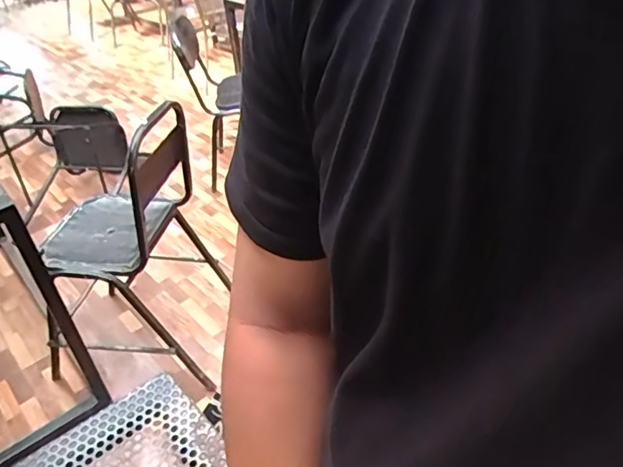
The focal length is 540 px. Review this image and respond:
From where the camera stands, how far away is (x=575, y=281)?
0.177 metres

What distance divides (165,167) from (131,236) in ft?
0.797

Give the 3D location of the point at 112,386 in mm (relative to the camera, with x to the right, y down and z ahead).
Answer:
(-597, 460, 1617)

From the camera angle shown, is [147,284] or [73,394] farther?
[147,284]

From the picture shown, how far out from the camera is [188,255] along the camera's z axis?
2134 mm

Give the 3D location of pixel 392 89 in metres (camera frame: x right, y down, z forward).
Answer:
(0.033, -0.059, 0.218)

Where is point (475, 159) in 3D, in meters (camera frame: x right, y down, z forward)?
(0.060, -0.027, 0.197)

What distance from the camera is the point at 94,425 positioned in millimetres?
716

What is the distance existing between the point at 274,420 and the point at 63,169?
265.1cm

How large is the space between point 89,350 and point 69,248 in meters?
0.310

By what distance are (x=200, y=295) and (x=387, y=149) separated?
5.900 feet

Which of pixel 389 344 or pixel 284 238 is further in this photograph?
pixel 284 238

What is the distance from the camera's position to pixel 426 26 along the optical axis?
0.206 metres

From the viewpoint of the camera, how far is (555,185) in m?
0.179

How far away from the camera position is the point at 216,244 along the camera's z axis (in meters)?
2.216

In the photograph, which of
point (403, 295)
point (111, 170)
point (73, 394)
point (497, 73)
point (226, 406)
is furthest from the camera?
point (111, 170)

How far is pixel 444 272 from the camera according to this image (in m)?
0.219

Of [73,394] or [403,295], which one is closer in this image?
[403,295]

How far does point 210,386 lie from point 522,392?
1.476 meters

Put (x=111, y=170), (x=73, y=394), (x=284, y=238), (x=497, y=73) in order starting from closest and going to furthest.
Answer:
1. (x=497, y=73)
2. (x=284, y=238)
3. (x=73, y=394)
4. (x=111, y=170)

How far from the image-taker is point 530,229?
187 millimetres

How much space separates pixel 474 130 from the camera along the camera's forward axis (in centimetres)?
19.5

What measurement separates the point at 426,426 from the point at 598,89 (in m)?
0.157
